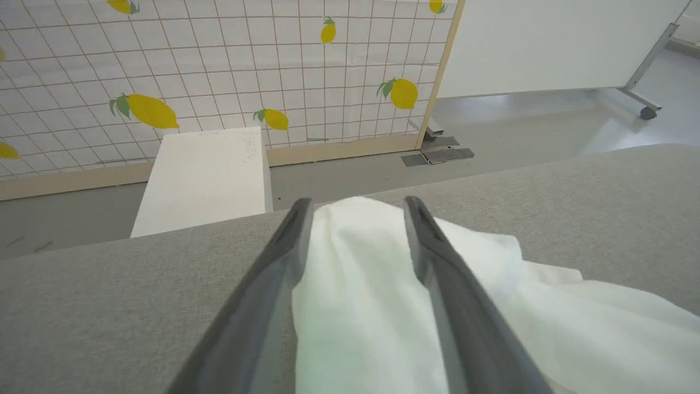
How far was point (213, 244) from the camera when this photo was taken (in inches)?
7.74

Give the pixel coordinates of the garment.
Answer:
[355, 306]

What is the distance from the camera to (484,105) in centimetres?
111.8

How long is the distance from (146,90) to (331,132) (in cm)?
41.8

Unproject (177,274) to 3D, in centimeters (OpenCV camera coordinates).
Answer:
(-11.4, 5.9, 17.6)

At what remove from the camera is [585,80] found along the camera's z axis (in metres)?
1.085

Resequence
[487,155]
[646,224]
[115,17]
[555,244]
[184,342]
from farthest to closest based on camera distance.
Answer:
[487,155], [115,17], [646,224], [555,244], [184,342]

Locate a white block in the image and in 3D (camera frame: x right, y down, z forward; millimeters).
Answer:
(207, 175), at (-285, -24, 539)

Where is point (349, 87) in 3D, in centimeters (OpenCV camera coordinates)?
(0.3, -24.3, 65.0)

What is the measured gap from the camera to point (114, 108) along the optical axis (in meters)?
0.536

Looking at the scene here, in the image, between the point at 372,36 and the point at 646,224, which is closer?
the point at 646,224

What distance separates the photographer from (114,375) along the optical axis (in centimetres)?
13.1

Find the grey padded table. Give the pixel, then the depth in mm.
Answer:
(110, 306), 157 mm

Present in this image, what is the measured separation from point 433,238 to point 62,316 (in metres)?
0.220

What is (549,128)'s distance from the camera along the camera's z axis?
1040 millimetres

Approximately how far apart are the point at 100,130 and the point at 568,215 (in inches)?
32.14

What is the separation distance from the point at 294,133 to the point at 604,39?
1.208 metres

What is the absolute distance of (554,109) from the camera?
1146 mm

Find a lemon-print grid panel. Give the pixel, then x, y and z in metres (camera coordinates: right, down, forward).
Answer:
(218,65), at (-0.263, -0.247, 0.536)

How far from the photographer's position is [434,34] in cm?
60.9

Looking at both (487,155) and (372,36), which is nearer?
(372,36)
